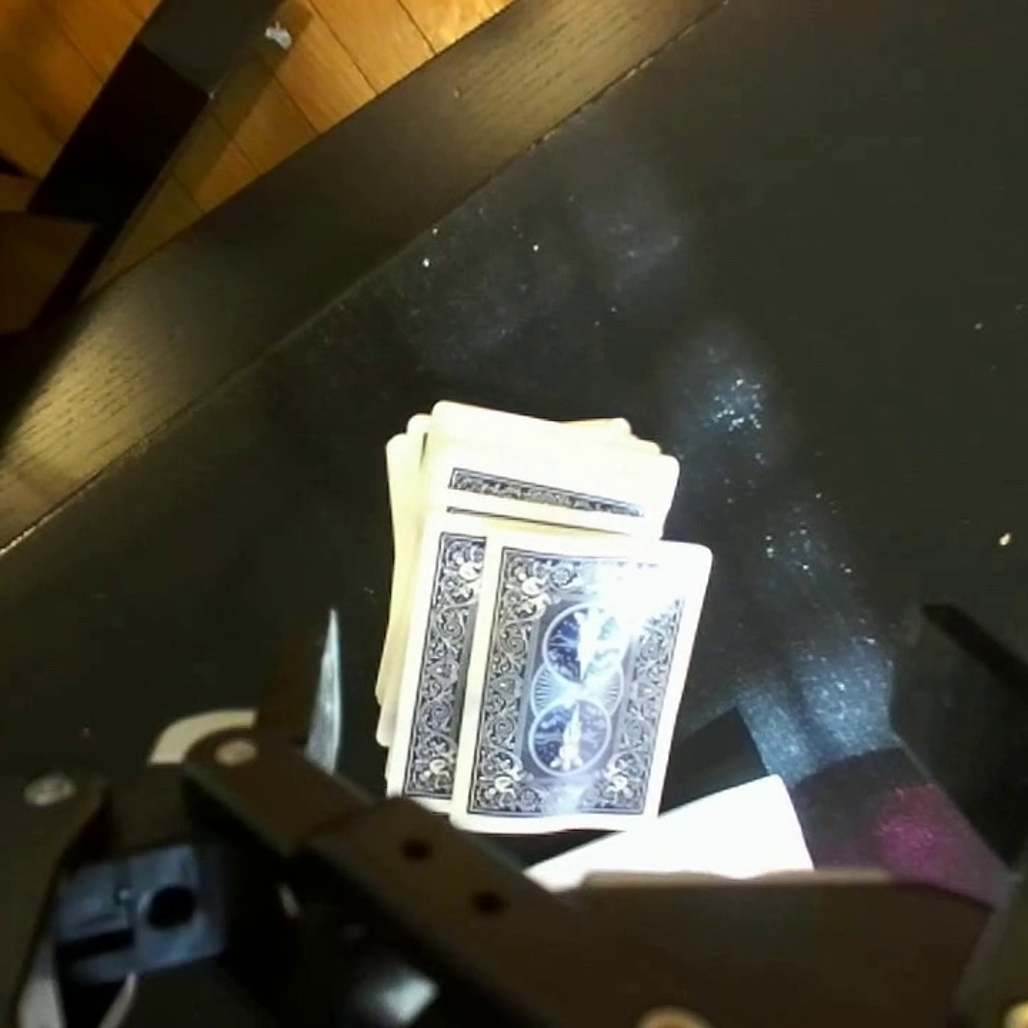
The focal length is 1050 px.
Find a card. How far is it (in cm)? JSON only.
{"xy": [588, 597], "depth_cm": 29.3}
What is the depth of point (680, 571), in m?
0.29
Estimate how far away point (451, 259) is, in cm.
27.3
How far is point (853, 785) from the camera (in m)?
0.32
